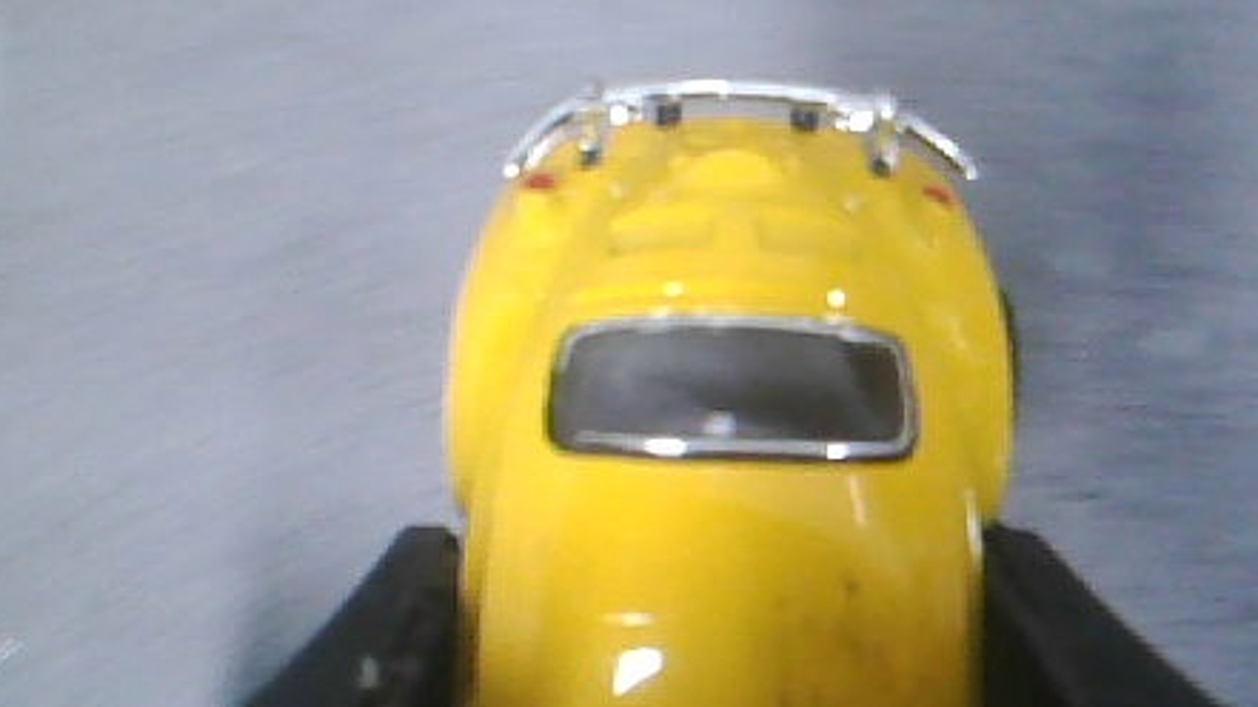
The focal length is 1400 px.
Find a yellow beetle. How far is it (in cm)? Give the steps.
Pixel: (728, 383)
Edge pixels: (466, 561), (980, 568)
Size in pixels = √((980 - 466)² + (568 - 561)²) = 514 px
Physical size ≈ 3.6 cm
Depth = focal length × physical size / size in pixels = 1400 × 3.6 / 514 = 9.8 cm
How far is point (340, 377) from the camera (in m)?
0.350
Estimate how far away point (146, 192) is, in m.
0.386
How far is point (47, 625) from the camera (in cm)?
39.2
